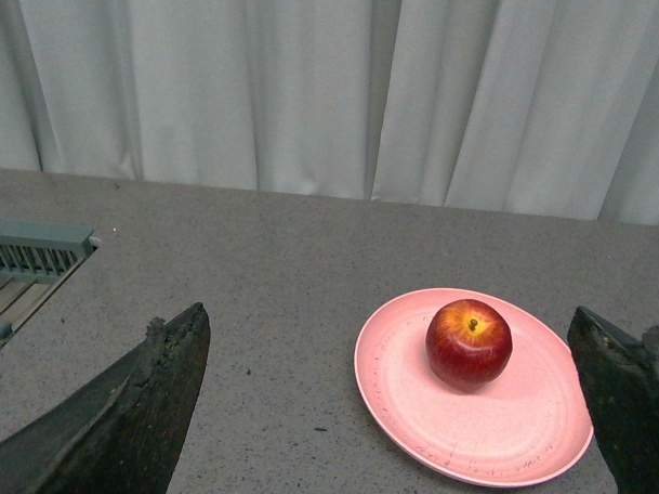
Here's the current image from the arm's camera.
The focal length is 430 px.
Question: The apple @ (468, 336) — how much sideways and how much up or down to line up? Answer in a sentence.
Answer: The offset is 10.2 cm to the right and 20.6 cm down.

Question: Distance from the jaw tips to the salmon-pink plate @ (515, 433) along the approach axis? Tell me briefly.
Answer: Approximately 16.8 cm.

Question: Is the salmon-pink plate @ (515, 433) on the left or right of the gripper as seen in the photo? Tell me briefly.
Answer: Looks like right.

Question: Along the gripper's pointing direction, how far is the fingertip plane from the apple @ (468, 336)? Answer in a sentence.
Answer: The apple @ (468, 336) is 21.8 cm ahead.

Question: Up or down in my own frame, to aim at the salmon-pink plate @ (515, 433)? Answer in a sentence.
Answer: I'd say down.

